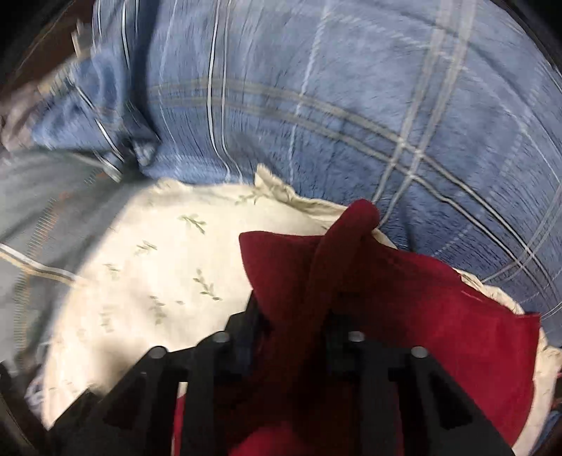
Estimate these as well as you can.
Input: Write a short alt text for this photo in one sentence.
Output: A black gripper reaches toward a bunched piece of fabric in a pile of cloth.
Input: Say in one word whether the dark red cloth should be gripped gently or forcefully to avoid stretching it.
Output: Gently
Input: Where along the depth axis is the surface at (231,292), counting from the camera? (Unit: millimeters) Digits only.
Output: 140
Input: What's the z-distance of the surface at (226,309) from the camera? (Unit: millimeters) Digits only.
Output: 135
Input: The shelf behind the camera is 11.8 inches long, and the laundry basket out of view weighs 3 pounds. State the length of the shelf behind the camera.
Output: 11.8 inches
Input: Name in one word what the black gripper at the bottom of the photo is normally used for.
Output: Grasping
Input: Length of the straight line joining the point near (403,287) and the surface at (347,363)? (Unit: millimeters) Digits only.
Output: 72
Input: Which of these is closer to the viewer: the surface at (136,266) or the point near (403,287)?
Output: point near (403,287)
